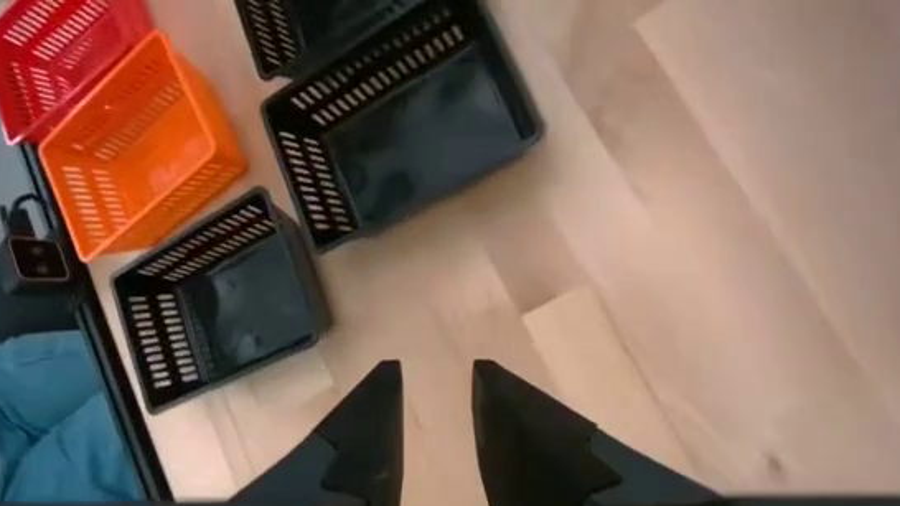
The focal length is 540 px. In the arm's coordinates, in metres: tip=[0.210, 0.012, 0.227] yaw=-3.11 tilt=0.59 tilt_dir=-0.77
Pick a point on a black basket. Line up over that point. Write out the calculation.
Black basket: at (412, 116)
Where the gripper would land: (578, 346)
Gap right in the image: about -0.107 m
Gap up in the image: about 0.160 m
Image right, in the arm's axes = (cos(yaw), sin(yaw)) = (cos(-3.11), sin(-3.11)) = (-1.000, -0.032)
Image up, in the arm's axes = (-sin(yaw), cos(yaw)) = (0.032, -1.000)
Move = gap right * image right + gap up * image up = -0.107 * (-1.000, -0.032) + 0.160 * (0.032, -1.000) = (0.112, -0.157) m
New position = tip + move = (0.210, 0.012) + (0.112, -0.157) = (0.322, -0.145) m
Length of the move = sqrt(0.112^2 + (-0.157)^2) = 0.193 m
Lined up to begin with (within 0.02 m)? 0.193 >= 0.02, so no
